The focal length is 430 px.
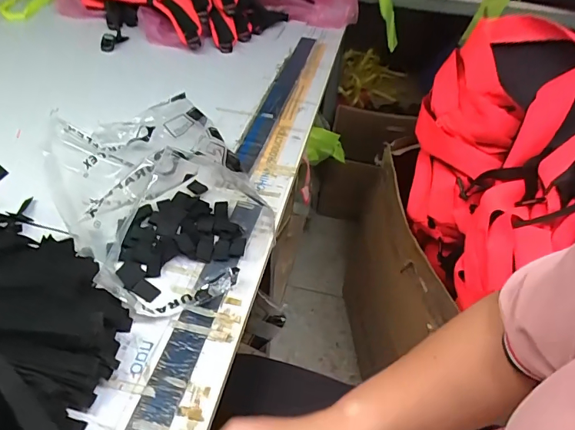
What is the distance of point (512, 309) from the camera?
1.054 feet

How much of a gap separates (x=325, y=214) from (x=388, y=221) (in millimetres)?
929

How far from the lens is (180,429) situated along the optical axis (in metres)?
0.408

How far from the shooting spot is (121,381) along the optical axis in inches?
17.31

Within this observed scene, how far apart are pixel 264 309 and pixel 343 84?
4.858ft

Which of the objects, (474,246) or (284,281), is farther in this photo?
(284,281)

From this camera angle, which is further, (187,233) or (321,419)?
(187,233)

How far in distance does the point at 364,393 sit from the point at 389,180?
0.659 meters

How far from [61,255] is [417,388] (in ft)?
1.208

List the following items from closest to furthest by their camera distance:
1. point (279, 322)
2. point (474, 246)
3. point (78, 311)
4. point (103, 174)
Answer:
point (78, 311), point (103, 174), point (474, 246), point (279, 322)

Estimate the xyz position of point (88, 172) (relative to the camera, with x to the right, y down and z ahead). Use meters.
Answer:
(-0.287, -0.061, 0.626)

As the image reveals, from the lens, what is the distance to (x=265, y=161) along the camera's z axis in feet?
2.361

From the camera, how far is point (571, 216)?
68.7 centimetres

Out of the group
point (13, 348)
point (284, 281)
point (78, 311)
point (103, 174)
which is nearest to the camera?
point (13, 348)

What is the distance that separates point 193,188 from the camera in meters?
0.657

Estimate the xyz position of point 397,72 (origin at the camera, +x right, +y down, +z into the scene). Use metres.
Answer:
(0.602, -0.778, 2.371)

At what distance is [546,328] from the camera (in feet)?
0.929

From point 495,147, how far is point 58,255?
2.809 ft

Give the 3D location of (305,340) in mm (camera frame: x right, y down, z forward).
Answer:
(57, 394, 1362)

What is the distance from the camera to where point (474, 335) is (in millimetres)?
359

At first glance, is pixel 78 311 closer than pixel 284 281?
Yes

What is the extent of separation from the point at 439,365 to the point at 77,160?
544 mm

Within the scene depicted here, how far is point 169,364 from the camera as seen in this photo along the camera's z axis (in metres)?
0.454
